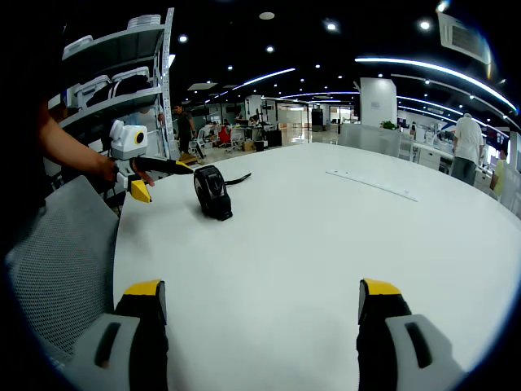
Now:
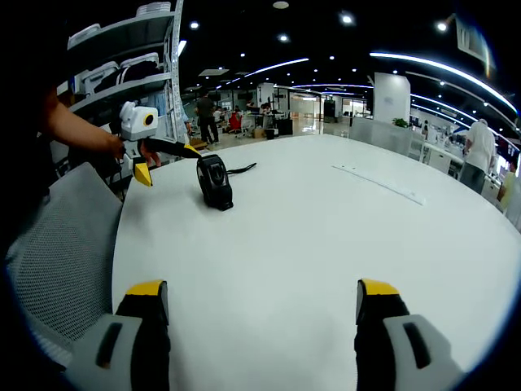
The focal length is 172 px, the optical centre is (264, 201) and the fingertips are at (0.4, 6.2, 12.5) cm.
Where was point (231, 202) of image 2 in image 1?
[231, 211]
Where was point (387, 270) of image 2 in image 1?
[387, 269]
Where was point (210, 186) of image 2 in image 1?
[208, 196]
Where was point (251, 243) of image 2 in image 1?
[254, 249]
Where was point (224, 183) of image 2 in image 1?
[222, 193]
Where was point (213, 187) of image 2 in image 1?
[212, 197]
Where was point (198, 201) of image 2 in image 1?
[196, 212]
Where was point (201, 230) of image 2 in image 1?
[200, 241]
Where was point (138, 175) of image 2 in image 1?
[136, 192]
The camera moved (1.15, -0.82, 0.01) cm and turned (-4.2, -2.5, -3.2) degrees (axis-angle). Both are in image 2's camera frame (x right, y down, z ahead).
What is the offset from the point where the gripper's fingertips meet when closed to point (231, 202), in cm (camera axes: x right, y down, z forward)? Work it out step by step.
Match in image 1: (231, 211)
Lens distortion: small
Without the rotation = (231, 211) rotated by (4.2, 2.5, 3.2) degrees = (239, 197)
Parallax in x = 239 - 231 = 8 px, too small to triangulate
Depth by eye ≈ 31.0 cm
Right of the camera = (x - centre x) × depth / focal length = (231 - 264) × 31.0 / 172 = -5.9 cm
Down from the camera = (y - centre y) × depth / focal length = (202 - 201) × 31.0 / 172 = 0.2 cm
From the fingertips = (right, down, depth) - fingertips = (-5.9, 0.2, 31.0) - (0.4, 6.2, 12.5) = (-6.3, -6.0, 18.5) cm
Would the fingertips close on that exact spot? no
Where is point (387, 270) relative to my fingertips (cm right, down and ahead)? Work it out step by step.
Match in image 1: (387, 269)
Lens distortion: too large to triangulate
Depth by eye ≈ 16.9 cm
Right of the camera ≈ 16.2 cm
Down from the camera ≈ 9.0 cm
From the fingertips = (right, down, depth) - fingertips = (16.2, 9.0, 16.9) - (0.4, 6.2, 12.5) = (15.8, 2.8, 4.4) cm
Would the fingertips close on that exact spot? no
